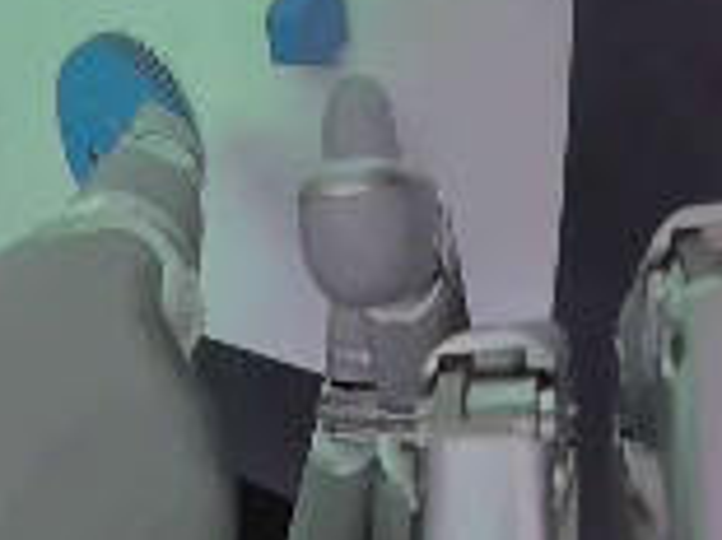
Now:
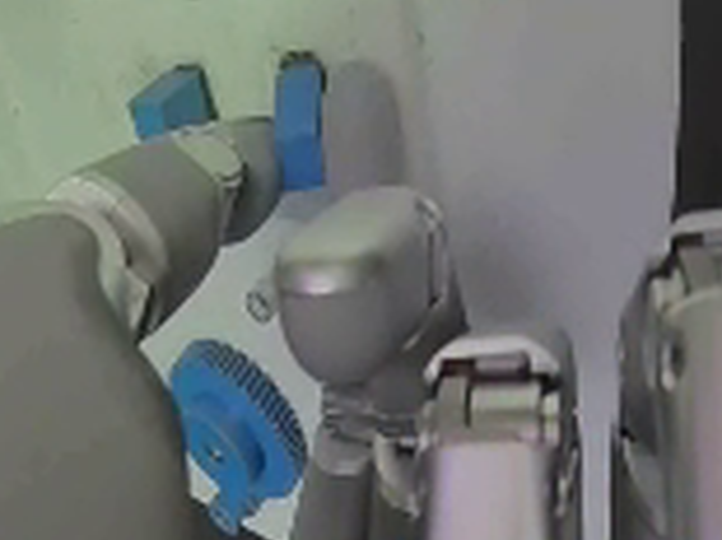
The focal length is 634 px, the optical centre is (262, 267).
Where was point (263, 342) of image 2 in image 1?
[152, 8]
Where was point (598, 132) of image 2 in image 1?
out of view
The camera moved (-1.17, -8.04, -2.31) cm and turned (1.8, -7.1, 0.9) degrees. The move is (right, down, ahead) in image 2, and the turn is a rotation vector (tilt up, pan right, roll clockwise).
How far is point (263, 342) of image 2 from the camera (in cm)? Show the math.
Match in image 1: (152, 8)
Lens distortion: too large to triangulate
Estimated depth ≈ 22.1 cm
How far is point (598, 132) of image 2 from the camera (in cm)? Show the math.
Match in image 1: out of view, so can't triangulate
Estimated depth ≈ 11.7 cm
